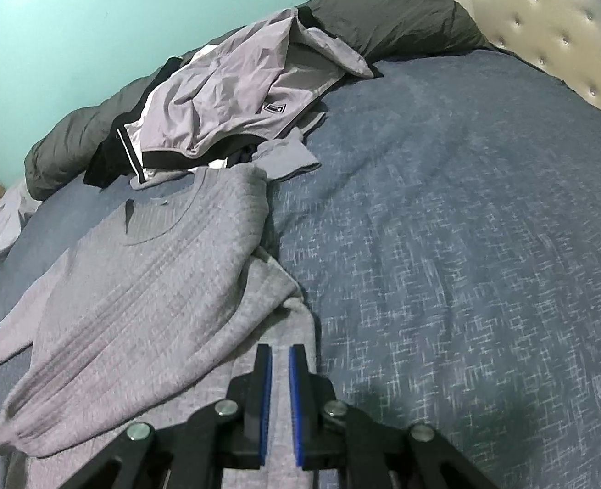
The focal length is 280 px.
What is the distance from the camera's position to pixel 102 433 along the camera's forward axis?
0.584ft

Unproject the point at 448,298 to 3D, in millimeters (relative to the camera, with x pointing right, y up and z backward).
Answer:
(123, -41, -205)

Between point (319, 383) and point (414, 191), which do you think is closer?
point (319, 383)

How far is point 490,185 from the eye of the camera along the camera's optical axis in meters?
0.27

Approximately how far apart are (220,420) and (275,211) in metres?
0.28

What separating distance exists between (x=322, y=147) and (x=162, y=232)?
260 millimetres

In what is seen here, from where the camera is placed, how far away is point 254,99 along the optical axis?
497mm

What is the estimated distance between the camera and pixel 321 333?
8.64 inches

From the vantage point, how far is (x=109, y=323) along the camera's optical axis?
10.27 inches

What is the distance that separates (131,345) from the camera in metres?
0.23

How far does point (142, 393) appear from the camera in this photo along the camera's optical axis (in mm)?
195

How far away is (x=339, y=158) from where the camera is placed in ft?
1.22

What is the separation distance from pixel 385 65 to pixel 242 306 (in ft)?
2.38

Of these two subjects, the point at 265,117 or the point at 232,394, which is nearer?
the point at 232,394

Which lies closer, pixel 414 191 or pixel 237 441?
pixel 237 441

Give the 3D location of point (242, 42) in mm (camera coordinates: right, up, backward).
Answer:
(-132, 522, -568)

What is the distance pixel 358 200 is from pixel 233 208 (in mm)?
138
